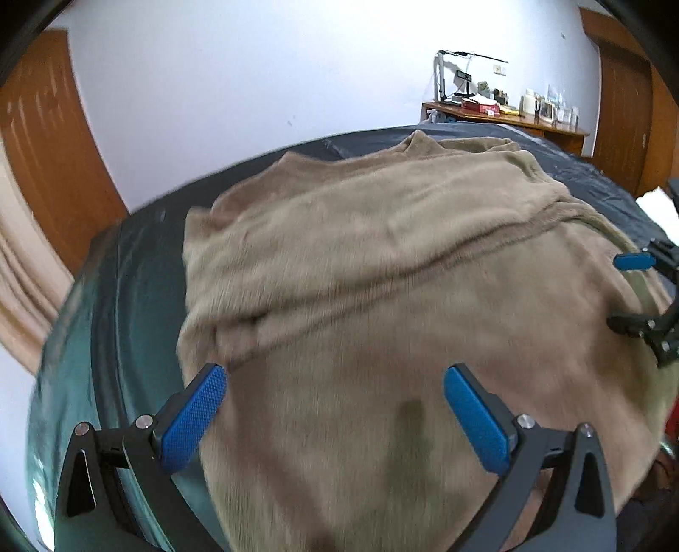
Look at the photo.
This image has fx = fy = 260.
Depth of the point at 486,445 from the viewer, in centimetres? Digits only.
6
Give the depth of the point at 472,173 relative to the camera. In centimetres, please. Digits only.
24
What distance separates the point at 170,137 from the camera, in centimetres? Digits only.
100
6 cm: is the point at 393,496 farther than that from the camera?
Yes.
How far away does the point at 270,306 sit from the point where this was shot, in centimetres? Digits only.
17
